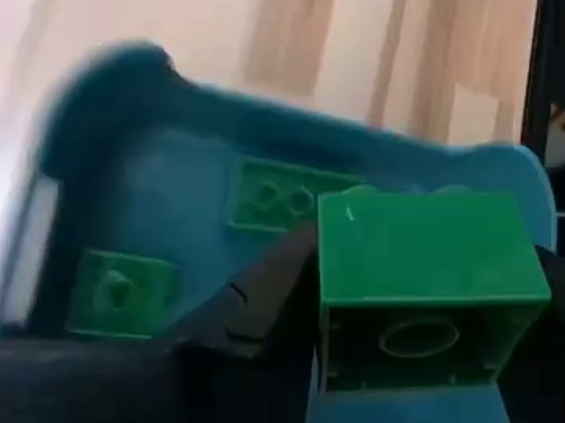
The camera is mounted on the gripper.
More than 2 centimeters wide: is that true of the green block located at (434, 281)?
yes

How far is the green block located at (434, 281) from me, looking through this camera? Use centimeters.
7.0

